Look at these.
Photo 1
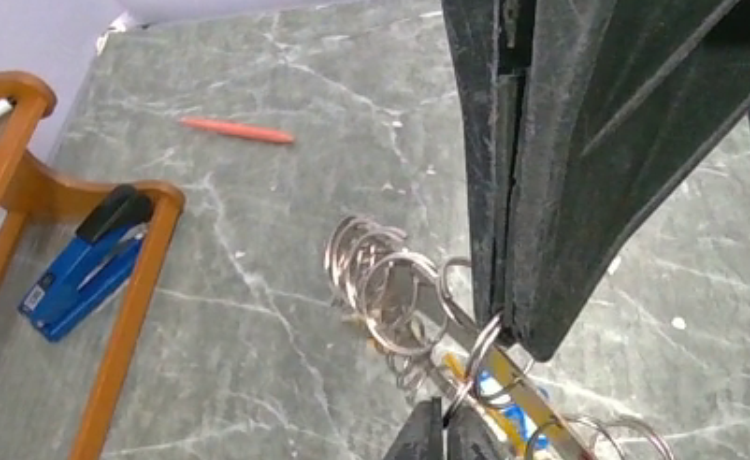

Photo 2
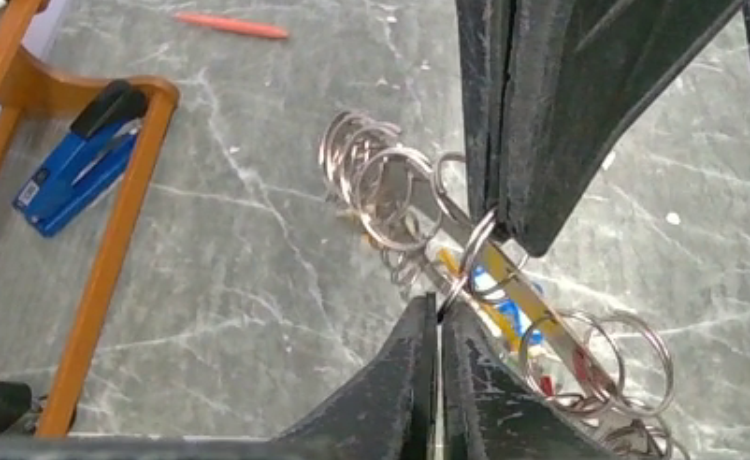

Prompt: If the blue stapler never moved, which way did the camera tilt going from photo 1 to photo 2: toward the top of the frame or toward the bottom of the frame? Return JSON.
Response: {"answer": "toward the bottom of the frame"}

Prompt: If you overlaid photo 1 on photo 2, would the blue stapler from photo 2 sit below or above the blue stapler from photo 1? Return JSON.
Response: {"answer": "above"}

